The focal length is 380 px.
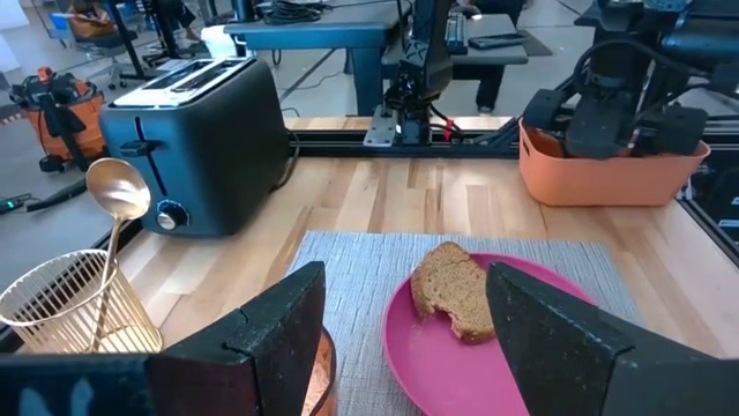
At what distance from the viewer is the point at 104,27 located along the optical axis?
3550mm

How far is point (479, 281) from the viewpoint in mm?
366

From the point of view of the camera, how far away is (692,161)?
1.432 feet

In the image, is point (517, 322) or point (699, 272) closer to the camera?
point (517, 322)

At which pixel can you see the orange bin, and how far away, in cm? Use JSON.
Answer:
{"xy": [606, 173], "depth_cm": 45.8}

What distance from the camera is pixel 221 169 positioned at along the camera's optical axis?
437 mm

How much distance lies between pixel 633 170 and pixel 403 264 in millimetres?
304

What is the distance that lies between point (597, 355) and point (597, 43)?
427 millimetres

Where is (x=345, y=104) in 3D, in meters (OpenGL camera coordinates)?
(-0.214, 0.848, -2.968)

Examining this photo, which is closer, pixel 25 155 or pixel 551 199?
pixel 551 199

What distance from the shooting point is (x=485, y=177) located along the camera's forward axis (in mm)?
570

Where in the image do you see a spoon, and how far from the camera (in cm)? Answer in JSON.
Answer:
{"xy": [117, 191], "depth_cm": 28.9}

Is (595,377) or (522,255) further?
(522,255)

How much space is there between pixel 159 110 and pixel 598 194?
53.0 centimetres

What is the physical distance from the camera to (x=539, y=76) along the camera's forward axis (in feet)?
9.898

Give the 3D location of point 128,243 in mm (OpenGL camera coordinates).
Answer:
(-322, -42, -490)

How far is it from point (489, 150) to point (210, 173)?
1.382ft

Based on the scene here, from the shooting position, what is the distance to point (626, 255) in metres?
0.418

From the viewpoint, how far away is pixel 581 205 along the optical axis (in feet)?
1.637
